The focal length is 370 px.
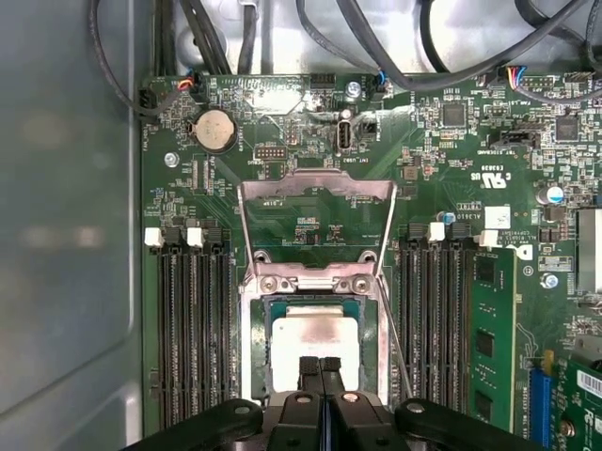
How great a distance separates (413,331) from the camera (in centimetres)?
19.0

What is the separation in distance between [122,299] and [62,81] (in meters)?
0.100

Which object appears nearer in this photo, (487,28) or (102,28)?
(102,28)

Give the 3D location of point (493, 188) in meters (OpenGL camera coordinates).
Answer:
(0.100, 0.021, -0.191)

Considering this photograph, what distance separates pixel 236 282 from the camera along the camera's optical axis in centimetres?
19.3

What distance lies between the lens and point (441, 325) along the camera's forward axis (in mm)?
189

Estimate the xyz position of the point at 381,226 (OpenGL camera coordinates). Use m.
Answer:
(0.042, 0.001, -0.191)

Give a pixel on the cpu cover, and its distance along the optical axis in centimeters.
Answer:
(283, 183), 18.9 centimeters

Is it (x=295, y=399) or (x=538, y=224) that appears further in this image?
(x=538, y=224)

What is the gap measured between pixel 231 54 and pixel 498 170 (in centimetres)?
15.7

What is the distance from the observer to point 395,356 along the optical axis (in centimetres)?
19.1

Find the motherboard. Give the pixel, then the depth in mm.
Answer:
(451, 160), 191 mm

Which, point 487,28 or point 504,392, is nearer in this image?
point 504,392

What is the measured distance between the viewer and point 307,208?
0.632 feet

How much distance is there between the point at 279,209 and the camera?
0.193 metres

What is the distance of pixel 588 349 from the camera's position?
161 millimetres

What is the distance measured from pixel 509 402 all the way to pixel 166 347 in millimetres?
162

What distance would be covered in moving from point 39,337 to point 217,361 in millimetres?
88

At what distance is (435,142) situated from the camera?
191 millimetres
